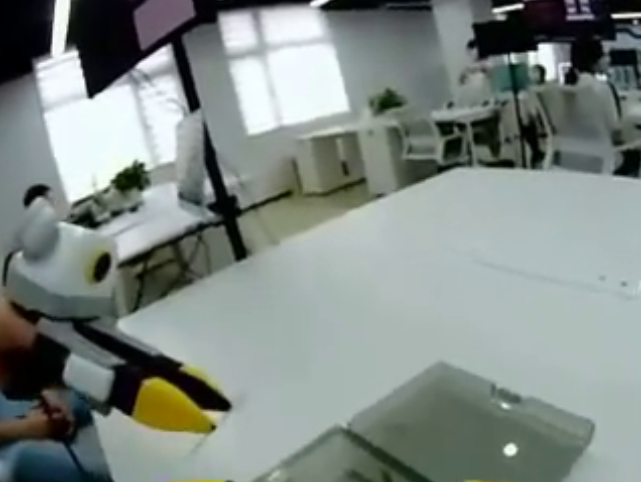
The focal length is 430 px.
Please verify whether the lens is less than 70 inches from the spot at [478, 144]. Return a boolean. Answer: false
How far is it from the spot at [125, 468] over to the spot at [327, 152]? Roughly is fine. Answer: about 192 inches
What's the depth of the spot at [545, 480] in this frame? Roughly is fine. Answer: about 9 inches
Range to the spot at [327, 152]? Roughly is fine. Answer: about 199 inches
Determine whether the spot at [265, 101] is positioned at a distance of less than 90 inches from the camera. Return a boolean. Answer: false
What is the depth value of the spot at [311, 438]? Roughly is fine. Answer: about 14 inches
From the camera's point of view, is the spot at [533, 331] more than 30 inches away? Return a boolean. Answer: false
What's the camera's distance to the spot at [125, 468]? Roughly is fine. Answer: about 14 inches
